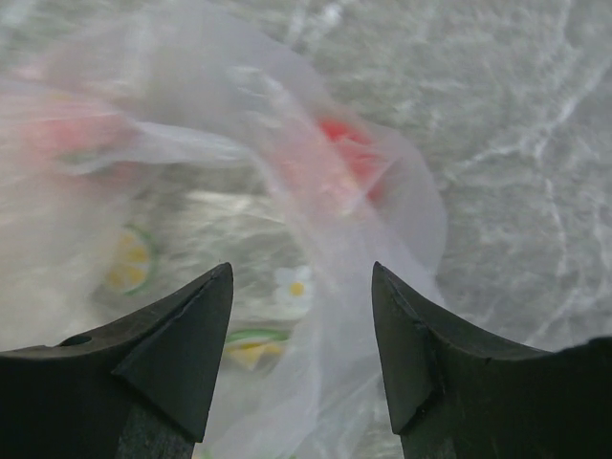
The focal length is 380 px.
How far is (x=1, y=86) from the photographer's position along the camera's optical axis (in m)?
0.326

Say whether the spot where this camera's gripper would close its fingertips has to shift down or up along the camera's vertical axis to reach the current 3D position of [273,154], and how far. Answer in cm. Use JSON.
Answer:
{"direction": "up", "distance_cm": 8.2}

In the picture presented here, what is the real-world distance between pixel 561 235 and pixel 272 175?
0.845 feet

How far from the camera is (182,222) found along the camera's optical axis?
1.074 ft

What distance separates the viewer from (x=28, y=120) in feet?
1.038

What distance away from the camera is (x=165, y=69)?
0.328 metres

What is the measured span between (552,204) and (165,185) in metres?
0.338

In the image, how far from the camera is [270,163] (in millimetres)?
326

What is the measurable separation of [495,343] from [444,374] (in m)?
0.014

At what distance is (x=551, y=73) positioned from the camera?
32.5 cm

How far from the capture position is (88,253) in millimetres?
326

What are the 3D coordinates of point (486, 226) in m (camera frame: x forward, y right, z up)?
(0.325, 0.150, 0.001)

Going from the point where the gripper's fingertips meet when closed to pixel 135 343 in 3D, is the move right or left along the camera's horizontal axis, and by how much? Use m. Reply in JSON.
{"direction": "left", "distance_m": 0.030}

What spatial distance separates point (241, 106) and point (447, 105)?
17.9cm

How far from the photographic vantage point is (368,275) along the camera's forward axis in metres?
0.325

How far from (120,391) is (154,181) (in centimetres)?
29.2

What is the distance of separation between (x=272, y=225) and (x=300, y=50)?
0.155 m

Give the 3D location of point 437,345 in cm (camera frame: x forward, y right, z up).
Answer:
(7.6, 2.5, -2.4)

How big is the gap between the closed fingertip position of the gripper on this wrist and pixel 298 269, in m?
0.178

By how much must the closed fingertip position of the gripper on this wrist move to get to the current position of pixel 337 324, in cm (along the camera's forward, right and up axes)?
(17.5, 2.5, -6.5)

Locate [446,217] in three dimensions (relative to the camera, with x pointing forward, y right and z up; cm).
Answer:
(32.5, 11.5, 0.9)

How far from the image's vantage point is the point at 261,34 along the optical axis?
0.327 meters
